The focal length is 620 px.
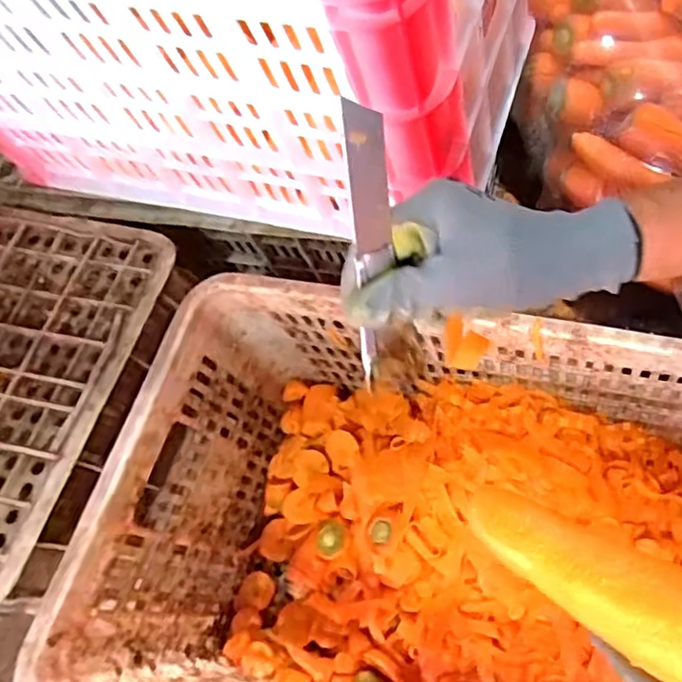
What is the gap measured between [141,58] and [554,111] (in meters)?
0.451

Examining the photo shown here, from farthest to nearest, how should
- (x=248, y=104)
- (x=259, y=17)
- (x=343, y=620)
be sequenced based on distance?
(x=343, y=620) > (x=248, y=104) > (x=259, y=17)

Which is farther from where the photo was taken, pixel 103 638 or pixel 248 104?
pixel 103 638

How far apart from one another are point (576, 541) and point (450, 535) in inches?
13.58

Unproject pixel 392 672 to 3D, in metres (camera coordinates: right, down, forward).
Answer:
(0.061, 0.327, 0.648)

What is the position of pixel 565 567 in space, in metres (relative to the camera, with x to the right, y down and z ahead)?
(0.106, 0.105, 0.280)

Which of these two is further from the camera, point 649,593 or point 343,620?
point 343,620

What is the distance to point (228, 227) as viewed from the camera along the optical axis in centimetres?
66.1

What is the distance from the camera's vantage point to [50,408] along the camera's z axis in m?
0.608

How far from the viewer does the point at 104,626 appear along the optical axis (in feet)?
1.886

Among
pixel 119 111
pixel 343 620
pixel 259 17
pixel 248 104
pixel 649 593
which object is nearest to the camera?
pixel 649 593

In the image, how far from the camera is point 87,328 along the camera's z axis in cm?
63.7

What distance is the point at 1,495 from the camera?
59.2 centimetres

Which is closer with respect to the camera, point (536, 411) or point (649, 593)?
point (649, 593)

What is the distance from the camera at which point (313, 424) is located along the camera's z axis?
30.13 inches

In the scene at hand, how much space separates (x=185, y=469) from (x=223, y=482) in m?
0.070

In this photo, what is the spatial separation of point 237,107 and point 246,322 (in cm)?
22.8

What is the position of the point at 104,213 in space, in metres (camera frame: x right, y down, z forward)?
(-0.233, -0.138, 0.722)

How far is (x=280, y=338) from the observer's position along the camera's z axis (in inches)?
27.15

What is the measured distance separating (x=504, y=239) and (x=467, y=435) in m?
0.355

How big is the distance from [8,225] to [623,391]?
63.0 cm

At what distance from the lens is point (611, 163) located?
63.6cm

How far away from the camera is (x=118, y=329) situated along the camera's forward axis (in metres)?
0.621
